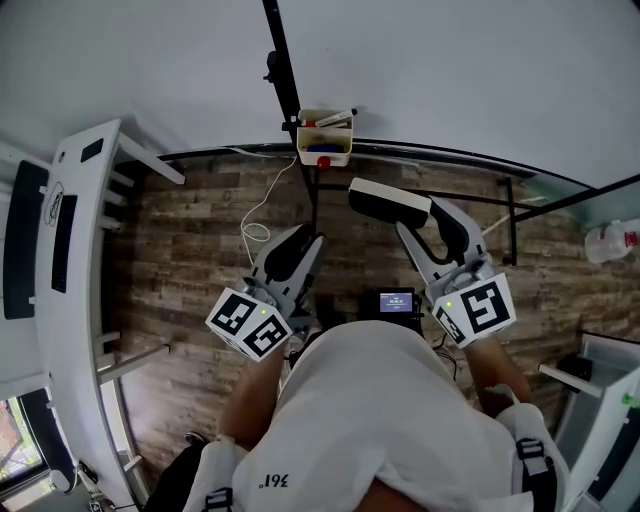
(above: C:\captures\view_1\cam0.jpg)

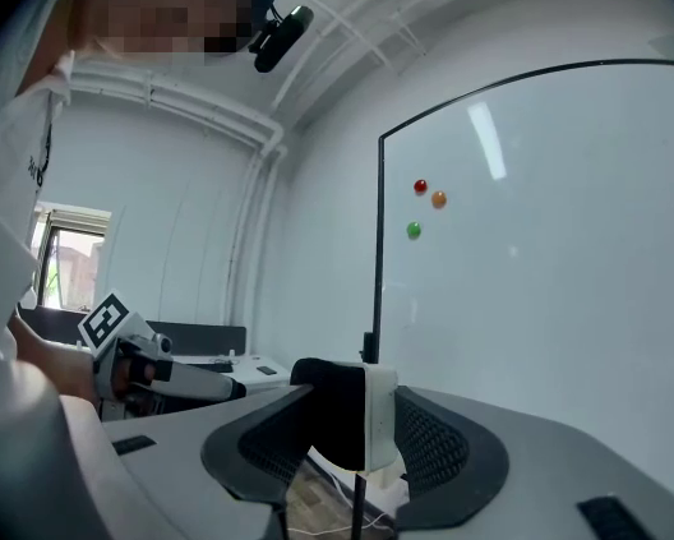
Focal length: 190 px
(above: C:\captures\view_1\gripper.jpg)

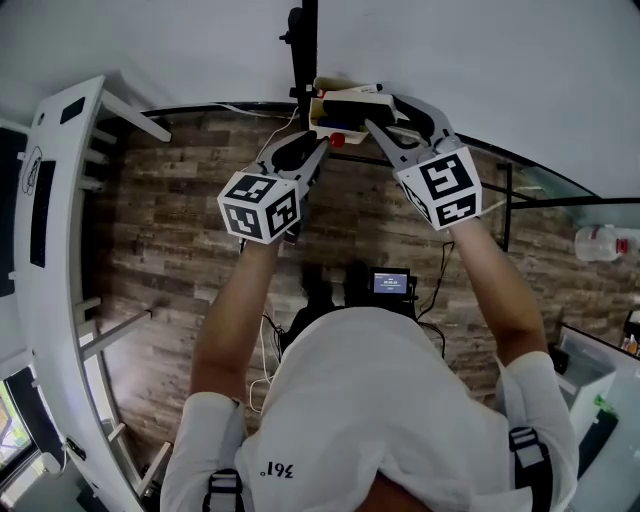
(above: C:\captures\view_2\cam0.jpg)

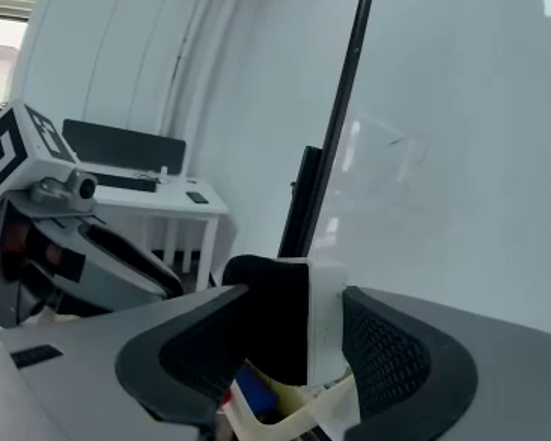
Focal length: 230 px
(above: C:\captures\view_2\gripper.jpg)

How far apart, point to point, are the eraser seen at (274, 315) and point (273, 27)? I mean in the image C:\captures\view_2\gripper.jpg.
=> 1.56 m
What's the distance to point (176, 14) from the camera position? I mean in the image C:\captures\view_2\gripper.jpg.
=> 1.11 m
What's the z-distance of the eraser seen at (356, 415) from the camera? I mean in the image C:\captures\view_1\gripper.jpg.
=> 0.09 m
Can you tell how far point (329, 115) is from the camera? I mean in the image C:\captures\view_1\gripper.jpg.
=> 1.87 m
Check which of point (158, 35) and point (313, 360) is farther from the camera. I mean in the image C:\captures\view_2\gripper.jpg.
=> point (158, 35)
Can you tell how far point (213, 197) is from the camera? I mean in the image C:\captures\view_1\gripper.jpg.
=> 1.61 m
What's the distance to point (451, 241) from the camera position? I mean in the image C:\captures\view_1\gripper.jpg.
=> 0.32 m
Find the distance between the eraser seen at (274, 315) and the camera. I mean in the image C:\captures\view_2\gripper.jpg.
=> 0.11 m
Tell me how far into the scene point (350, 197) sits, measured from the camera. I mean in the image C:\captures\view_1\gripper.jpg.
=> 1.23 m
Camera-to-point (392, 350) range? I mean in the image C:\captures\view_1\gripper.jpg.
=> 0.37 m
